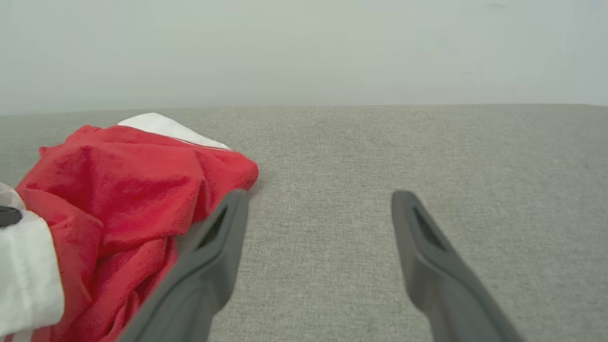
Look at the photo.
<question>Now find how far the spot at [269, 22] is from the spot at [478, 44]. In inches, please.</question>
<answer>approximately 12.4 inches</answer>
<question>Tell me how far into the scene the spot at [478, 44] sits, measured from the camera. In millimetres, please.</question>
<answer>approximately 535 millimetres</answer>
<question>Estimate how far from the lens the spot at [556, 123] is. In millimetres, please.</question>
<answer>approximately 364 millimetres</answer>
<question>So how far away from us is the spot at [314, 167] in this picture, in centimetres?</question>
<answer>approximately 32.0 centimetres</answer>
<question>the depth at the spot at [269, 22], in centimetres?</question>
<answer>approximately 55.4 centimetres</answer>
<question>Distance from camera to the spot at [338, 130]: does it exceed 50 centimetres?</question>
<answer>no</answer>
